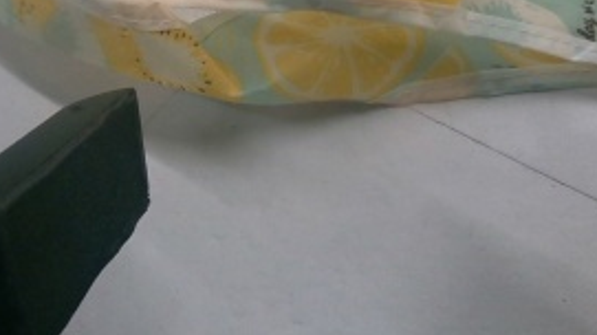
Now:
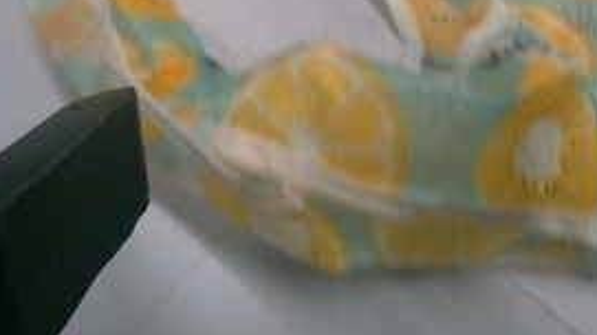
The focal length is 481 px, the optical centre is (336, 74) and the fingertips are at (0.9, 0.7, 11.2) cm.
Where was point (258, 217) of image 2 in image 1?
[147, 47]
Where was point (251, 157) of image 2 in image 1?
out of view
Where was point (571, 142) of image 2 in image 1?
out of view
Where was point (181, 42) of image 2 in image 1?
out of view
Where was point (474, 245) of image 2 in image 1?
[368, 72]
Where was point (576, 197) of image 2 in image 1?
out of view
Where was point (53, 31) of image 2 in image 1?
out of view
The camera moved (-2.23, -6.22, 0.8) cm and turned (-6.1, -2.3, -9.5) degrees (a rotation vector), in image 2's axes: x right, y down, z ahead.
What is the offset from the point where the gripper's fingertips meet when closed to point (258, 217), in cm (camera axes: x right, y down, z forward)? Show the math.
In image 1: (147, 47)
Lens distortion: small
Without the rotation = (147, 47) rotated by (6.1, 2.3, 9.5) degrees = (177, -33)
Disparity in y = -33 - 217 = -250 px
Pixels from centre = -33 - 74 = -107 px
Depth = (focal length * move down - pixels from centre * move ahead) / disparity = (481 * (-6.22) - (-107) * 0.8) / (-250) = (-2991.82 - (-85.6)) / (-250) = -2906.22 / (-250) = 11.6 cm
Right of the camera = (x - centre x) * depth / focal length = (258 - 336) * 11.6 / 481 = -1.9 cm
Down from the camera = (y - centre y) * depth / focal length = (217 - 74) * 11.6 / 481 = 3.4 cm
Offset = (right, down, depth) - fingertips = (-1.9, 3.4, 11.6) - (0.9, 0.7, 11.2) = (-2.8, 2.7, 0.4) cm
Between the fingers? no
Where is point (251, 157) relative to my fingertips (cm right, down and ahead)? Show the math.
In image 1: out of view, so can't triangulate
Depth by eye ≈ 11.5 cm
Right of the camera = (x - centre x) * depth / focal length = (251 - 336) * 11.5 / 481 = -2.0 cm
Down from the camera = (y - centre y) * depth / focal length = (157 - 74) * 11.5 / 481 = 2.0 cm
Offset = (right, down, depth) - fingertips = (-2.0, 2.0, 11.5) - (0.9, 0.7, 11.2) = (-2.9, 1.3, 0.3) cm
Between the fingers? maybe
